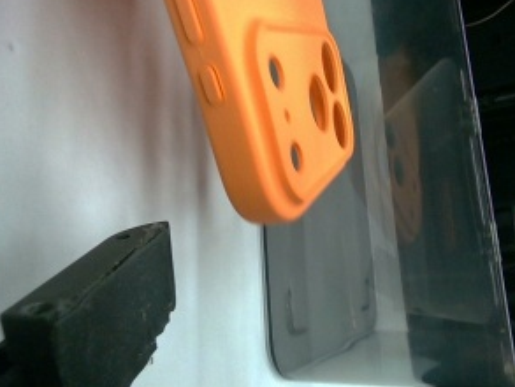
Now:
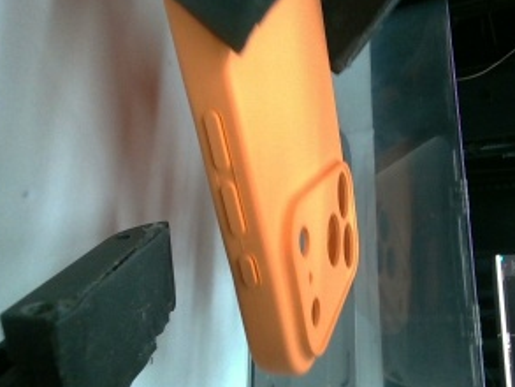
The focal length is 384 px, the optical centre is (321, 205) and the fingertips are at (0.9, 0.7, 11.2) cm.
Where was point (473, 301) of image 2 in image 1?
[491, 222]
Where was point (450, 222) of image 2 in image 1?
[462, 140]
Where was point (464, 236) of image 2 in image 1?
[477, 156]
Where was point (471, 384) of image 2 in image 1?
[493, 302]
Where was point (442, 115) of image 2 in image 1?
[445, 27]
